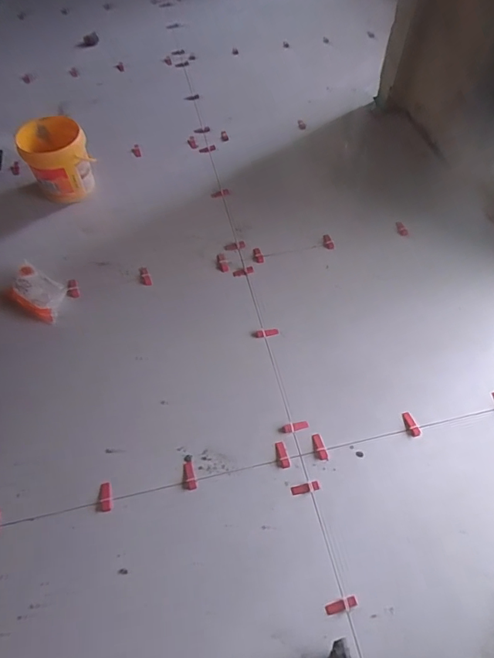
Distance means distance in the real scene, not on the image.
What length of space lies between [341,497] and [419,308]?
72.1cm

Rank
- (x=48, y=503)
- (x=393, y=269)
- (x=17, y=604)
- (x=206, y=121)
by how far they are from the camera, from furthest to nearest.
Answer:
(x=206, y=121), (x=393, y=269), (x=48, y=503), (x=17, y=604)

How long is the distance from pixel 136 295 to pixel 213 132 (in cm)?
96.7

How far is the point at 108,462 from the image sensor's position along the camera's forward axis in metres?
1.273

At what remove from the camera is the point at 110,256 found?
1.635m

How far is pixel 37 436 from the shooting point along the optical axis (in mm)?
1314

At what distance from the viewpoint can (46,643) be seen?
1.045 metres

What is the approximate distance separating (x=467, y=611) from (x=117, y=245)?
1519 mm

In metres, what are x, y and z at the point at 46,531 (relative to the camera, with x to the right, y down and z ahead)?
(-0.523, 0.526, 1.172)

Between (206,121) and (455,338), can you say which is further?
(206,121)

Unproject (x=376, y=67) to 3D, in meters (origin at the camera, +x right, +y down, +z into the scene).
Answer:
(0.712, -1.442, 2.481)

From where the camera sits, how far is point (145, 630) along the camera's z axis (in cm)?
108.0

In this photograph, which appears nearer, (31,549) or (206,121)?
(31,549)

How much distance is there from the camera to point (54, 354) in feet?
4.815

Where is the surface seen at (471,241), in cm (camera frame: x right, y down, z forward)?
(83.2, -32.3, 167.0)

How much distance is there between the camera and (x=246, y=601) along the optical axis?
1111 millimetres

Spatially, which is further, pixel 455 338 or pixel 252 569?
pixel 455 338

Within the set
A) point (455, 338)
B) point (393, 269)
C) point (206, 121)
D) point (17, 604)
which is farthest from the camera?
point (206, 121)

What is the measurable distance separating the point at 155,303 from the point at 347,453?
802mm

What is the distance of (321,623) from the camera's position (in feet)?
3.503

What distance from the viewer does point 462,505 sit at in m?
1.197

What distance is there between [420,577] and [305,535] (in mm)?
292

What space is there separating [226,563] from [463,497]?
0.655m
